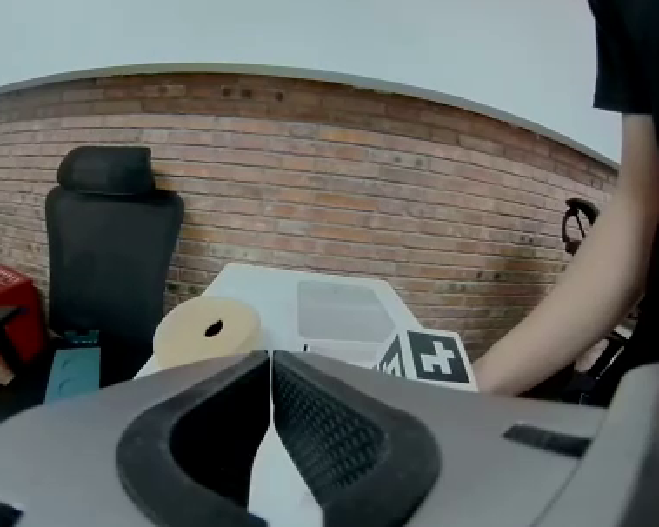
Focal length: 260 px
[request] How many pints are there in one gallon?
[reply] Eight pints
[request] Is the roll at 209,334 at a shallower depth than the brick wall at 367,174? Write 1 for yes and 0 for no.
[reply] 1
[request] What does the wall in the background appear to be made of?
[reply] Brick
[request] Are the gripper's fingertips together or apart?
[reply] Together at the tips
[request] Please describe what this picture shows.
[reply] A gripper with black fingers faces a white surface holding a pale yellow roll and a black-and-white patterned object, with a person's arm on the right and a dark chair in front of a brick wall.
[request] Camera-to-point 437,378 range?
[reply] approximately 22cm
